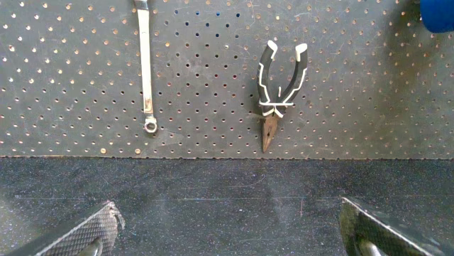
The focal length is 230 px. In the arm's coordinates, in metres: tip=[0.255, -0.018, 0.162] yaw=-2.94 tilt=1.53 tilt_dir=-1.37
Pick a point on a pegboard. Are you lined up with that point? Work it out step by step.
Pegboard: at (369, 85)
Where the gripper would land, going straight down: below the image
Offset right in the image: about 0.201 m
Offset up in the image: about 0.269 m
Image right, in the arm's axes = (cos(yaw), sin(yaw)) = (cos(-2.94), sin(-2.94)) = (-0.980, -0.200)
Image up, in the arm's axes = (-sin(yaw), cos(yaw)) = (0.200, -0.980)
Move = offset right * image right + offset up * image up = 0.201 * (-0.980, -0.200) + 0.269 * (0.200, -0.980) = (-0.143, -0.304) m
New position = tip + move = (0.255, -0.018) + (-0.143, -0.304) = (0.112, -0.322) m
Distance to move = sqrt((-0.143)^2 + (-0.304)^2) = 0.336 m
Lined up (within 0.02 m)? 0.336 >= 0.02, so no
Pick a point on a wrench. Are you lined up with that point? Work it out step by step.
Wrench: at (147, 65)
Where the gripper would land, going straight down: below the image
Offset right in the image: about -0.110 m
Offset up in the image: about 0.224 m
Image right, in the arm's axes = (cos(yaw), sin(yaw)) = (cos(-2.94), sin(-2.94)) = (-0.980, -0.200)
Image up, in the arm's axes = (-sin(yaw), cos(yaw)) = (0.200, -0.980)
Move = offset right * image right + offset up * image up = -0.110 * (-0.980, -0.200) + 0.224 * (0.200, -0.980) = (0.153, -0.198) m
New position = tip + move = (0.255, -0.018) + (0.153, -0.198) = (0.408, -0.216) m
Distance to move = sqrt(0.153^2 + (-0.198)^2) = 0.250 m
Lined up (within 0.02 m)? 0.250 >= 0.02, so no
